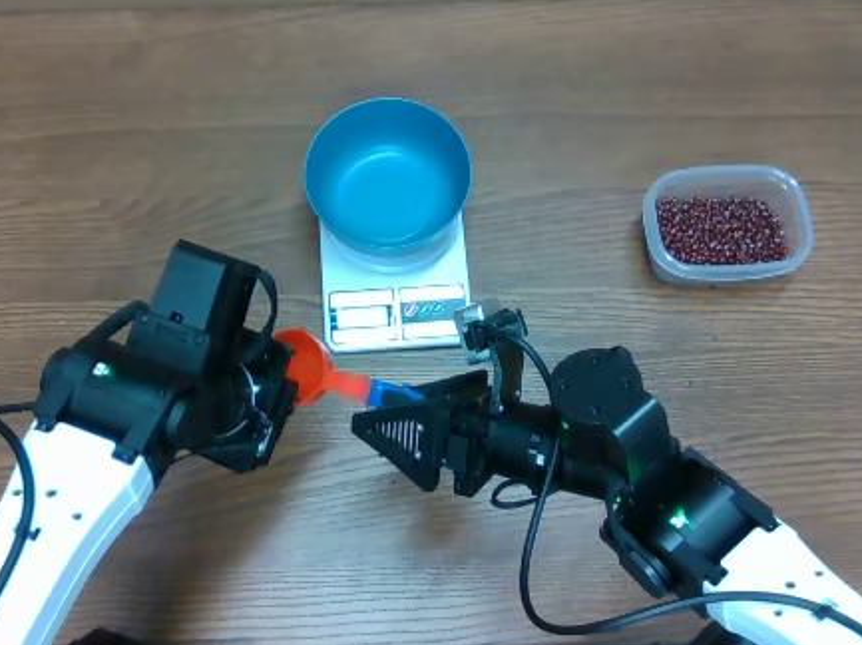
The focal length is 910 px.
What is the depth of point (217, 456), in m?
0.668
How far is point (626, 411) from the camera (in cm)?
54.6
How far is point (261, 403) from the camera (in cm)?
65.2
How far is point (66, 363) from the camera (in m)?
0.498
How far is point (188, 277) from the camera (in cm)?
55.0
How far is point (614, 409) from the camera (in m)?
0.549
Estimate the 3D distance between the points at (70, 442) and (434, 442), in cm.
25.9
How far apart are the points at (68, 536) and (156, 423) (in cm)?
7.1
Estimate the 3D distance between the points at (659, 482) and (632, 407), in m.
0.085
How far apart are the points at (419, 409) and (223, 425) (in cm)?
13.6
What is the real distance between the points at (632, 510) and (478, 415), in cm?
11.8
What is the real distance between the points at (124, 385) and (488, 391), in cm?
28.1
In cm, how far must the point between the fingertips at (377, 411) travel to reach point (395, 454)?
5.6
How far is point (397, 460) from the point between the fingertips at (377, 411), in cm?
5.9
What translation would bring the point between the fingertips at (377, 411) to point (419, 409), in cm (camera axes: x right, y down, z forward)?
2.9, -0.9, -7.3
